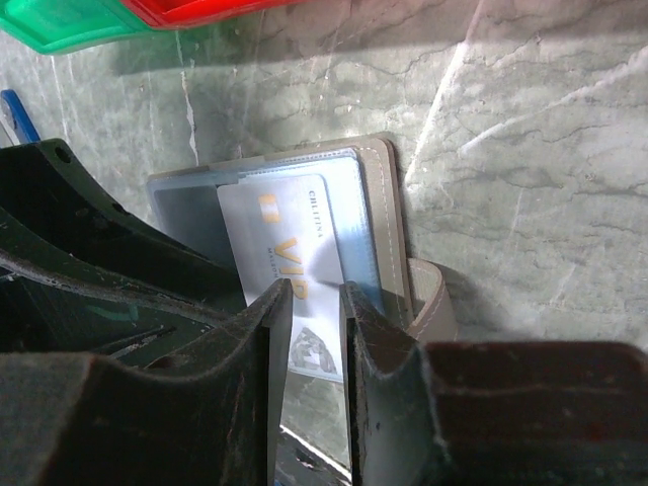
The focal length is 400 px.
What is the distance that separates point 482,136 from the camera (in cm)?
10.8

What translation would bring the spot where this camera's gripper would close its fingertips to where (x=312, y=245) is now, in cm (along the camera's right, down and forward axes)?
(-0.4, -1.5, 0.1)

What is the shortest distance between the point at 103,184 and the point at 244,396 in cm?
28.6

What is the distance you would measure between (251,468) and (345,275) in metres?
0.080

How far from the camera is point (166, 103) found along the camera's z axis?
20.4 centimetres

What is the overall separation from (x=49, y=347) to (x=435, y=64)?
0.164 metres

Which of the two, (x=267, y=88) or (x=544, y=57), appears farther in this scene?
(x=267, y=88)

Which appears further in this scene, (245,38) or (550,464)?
(245,38)

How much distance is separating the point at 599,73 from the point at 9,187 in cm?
19.9

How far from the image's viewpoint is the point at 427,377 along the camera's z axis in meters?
0.033

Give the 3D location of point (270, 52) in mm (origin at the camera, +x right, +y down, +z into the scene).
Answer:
(-23, -70, 147)

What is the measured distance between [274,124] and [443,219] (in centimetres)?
7.8

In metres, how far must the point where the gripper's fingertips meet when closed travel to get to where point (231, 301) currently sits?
0.054

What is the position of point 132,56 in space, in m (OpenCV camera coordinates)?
(-0.107, -0.098, 0.211)

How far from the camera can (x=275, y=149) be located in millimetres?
162

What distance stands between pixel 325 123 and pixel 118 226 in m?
0.102

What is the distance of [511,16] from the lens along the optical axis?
0.309 feet

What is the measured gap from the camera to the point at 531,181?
0.103 m

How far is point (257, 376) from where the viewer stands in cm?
7.8

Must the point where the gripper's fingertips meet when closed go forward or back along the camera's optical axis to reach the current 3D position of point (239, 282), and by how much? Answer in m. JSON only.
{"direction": "forward", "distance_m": 0.034}

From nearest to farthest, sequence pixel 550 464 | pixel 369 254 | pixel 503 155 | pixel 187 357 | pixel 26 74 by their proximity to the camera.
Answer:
1. pixel 550 464
2. pixel 187 357
3. pixel 503 155
4. pixel 369 254
5. pixel 26 74

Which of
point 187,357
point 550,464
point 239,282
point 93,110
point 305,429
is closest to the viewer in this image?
point 550,464

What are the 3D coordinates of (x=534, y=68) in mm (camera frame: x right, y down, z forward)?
(49, -41, 95)

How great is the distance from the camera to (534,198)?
0.104 metres

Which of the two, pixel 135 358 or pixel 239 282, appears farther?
pixel 239 282

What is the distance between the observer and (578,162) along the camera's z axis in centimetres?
9.5

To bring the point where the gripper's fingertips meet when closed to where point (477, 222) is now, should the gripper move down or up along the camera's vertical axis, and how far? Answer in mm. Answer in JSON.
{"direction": "up", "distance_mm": 22}
